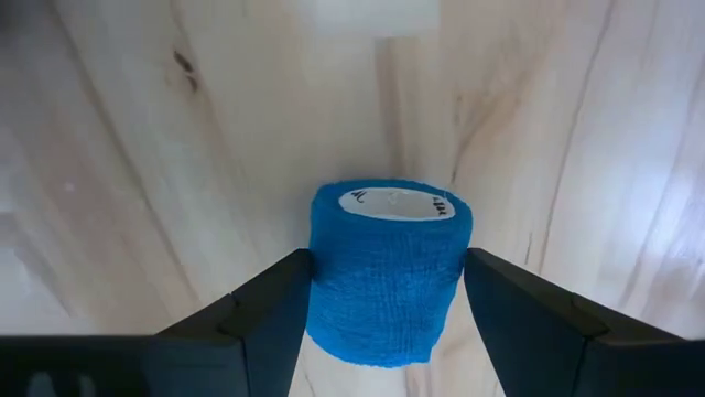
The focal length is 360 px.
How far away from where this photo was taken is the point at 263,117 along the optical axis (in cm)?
10.8

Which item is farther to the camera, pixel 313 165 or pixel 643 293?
pixel 643 293

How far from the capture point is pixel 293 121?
11.1 cm

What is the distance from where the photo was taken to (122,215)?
0.111 metres

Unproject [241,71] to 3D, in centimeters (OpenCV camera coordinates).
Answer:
(-3.2, -3.6, 10.1)

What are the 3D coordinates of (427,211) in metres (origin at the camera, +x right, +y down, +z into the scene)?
(0.022, 0.003, 0.106)

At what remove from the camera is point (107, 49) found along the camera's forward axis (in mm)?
90

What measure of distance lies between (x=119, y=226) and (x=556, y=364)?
123 millimetres

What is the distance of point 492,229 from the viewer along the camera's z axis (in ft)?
0.506

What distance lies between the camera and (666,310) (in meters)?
0.226

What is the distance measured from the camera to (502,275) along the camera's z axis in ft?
0.277

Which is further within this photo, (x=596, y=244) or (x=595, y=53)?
(x=596, y=244)

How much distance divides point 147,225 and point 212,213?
0.80 inches

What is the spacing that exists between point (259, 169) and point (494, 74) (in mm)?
84

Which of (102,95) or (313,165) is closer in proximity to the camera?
(102,95)

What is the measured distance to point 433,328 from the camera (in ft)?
0.353

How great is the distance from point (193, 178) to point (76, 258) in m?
0.047

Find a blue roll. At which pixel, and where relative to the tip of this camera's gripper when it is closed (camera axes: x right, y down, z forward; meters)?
(388, 270), offset (-0.001, 0.000, -0.013)
